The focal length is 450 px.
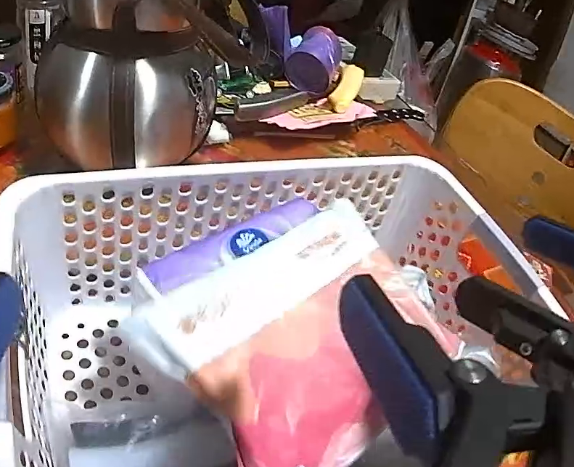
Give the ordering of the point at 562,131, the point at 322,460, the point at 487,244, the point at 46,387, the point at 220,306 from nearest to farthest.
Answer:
the point at 322,460
the point at 220,306
the point at 46,387
the point at 487,244
the point at 562,131

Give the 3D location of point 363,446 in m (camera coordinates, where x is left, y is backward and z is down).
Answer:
(-0.036, -0.173, 0.089)

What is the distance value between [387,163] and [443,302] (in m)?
0.115

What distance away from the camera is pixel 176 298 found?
0.188 meters

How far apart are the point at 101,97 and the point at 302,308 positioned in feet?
0.740

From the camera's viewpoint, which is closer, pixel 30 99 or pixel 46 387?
pixel 46 387

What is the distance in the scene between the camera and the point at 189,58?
33.3 centimetres

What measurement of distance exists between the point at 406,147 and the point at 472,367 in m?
0.559

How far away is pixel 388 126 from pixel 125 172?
49.0 centimetres

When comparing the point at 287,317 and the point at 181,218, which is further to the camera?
the point at 181,218

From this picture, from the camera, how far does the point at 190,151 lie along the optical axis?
0.375 m

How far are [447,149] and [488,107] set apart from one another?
0.175 m

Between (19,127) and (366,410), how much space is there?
41.8 centimetres

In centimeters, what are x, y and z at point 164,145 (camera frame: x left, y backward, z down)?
(9.7, -34.0, -6.9)

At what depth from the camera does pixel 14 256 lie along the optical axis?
0.182 m

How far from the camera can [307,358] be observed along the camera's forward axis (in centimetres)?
18.8

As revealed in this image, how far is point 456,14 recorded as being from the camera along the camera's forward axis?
87.7 centimetres

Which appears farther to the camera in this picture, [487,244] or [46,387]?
[487,244]

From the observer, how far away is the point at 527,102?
0.704 m

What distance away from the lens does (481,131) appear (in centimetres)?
74.9

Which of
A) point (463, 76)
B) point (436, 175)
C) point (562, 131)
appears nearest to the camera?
point (436, 175)

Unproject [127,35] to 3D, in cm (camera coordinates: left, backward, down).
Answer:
(11.4, -29.1, -14.5)

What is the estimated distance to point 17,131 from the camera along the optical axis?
0.386 metres
